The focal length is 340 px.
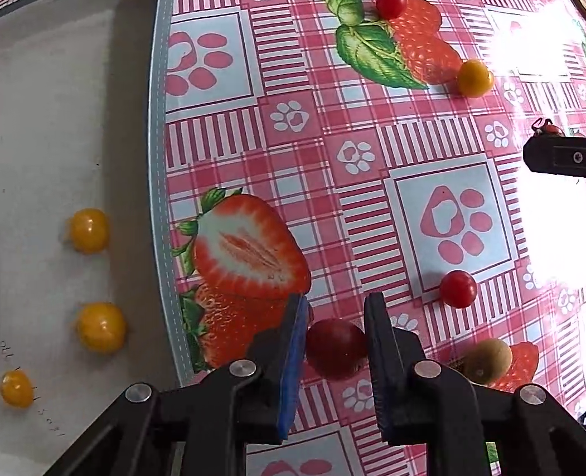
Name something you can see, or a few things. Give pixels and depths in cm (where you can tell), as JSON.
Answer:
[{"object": "brownish fruit", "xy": [487, 358], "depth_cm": 15.4}, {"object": "dark red tomato", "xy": [336, 347], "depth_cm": 11.5}, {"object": "pink checked tablecloth", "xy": [316, 130], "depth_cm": 17.4}, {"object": "grey tray", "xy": [159, 146]}]

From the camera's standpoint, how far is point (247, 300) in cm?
16.5

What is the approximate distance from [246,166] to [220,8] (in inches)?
4.24

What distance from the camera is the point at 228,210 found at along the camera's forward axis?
168mm

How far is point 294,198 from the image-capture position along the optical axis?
0.561 ft

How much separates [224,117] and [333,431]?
0.576 ft

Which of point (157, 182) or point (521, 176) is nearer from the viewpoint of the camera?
point (157, 182)

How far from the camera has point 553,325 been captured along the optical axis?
17.9 centimetres

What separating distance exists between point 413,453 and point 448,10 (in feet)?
0.970

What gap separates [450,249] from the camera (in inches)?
6.93

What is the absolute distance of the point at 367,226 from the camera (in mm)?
173

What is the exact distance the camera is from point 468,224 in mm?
178

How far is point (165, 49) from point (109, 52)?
0.042 m

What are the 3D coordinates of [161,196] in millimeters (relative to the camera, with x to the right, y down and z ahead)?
(-60, -18, 148)

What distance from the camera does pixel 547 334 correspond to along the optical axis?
0.178 m

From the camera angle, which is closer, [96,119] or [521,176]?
[96,119]

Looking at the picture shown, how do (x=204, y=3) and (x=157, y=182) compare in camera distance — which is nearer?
(x=157, y=182)

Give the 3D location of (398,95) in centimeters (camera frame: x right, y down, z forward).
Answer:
(6.0, -8.2, 18.0)
